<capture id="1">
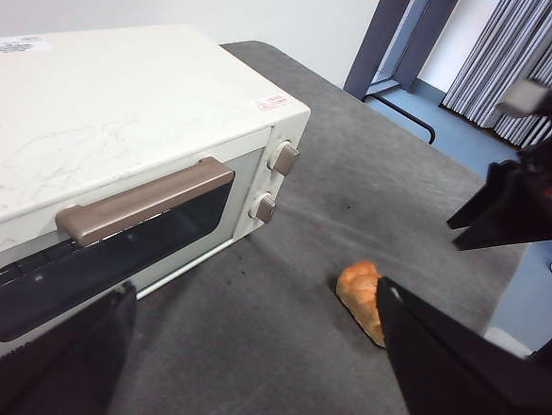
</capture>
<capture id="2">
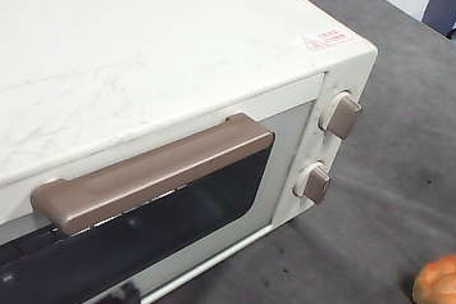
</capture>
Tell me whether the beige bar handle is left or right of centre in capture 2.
left

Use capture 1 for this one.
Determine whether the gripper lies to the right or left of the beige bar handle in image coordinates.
right

